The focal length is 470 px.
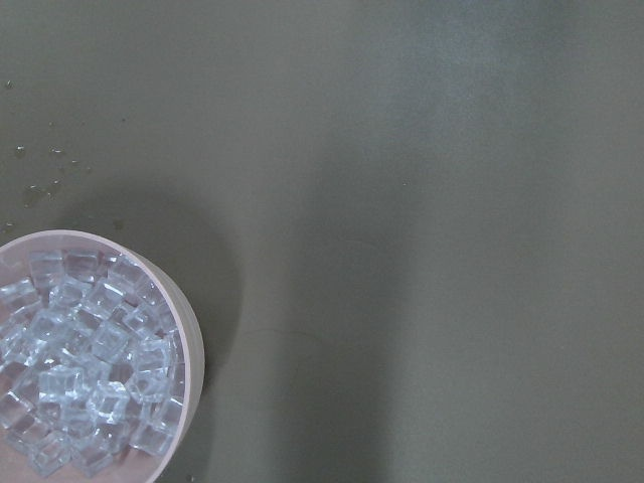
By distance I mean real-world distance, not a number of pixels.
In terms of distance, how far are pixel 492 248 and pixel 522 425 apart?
0.448 feet

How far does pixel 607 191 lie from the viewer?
356 millimetres

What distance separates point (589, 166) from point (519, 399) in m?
0.188

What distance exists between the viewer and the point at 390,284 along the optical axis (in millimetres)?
377

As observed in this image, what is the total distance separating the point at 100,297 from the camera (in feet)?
1.176

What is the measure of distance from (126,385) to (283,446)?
0.134m

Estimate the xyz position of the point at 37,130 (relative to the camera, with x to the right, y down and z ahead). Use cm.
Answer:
(-27.3, -10.5, 44.3)

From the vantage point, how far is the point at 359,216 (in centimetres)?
38.6

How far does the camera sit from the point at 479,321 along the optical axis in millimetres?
364

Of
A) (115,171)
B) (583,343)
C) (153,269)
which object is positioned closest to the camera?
(153,269)

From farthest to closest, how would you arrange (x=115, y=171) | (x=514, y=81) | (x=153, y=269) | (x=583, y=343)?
(x=115, y=171) → (x=514, y=81) → (x=583, y=343) → (x=153, y=269)

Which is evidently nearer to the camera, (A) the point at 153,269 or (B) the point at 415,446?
(A) the point at 153,269

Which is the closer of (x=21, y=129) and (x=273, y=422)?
(x=273, y=422)

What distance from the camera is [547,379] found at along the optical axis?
0.353 metres

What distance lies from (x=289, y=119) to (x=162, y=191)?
0.429ft

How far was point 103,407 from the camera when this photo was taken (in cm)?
35.0

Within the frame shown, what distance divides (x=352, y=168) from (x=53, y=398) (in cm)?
29.2

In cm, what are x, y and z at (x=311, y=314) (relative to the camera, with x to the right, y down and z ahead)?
(-1.0, 6.2, 38.6)

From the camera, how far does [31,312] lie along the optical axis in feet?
1.189

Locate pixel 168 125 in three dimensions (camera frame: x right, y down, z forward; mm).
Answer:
(-140, -104, 420)

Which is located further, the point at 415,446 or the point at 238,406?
the point at 238,406

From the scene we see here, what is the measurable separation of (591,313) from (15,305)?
1.453 ft

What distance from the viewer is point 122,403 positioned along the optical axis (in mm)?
349
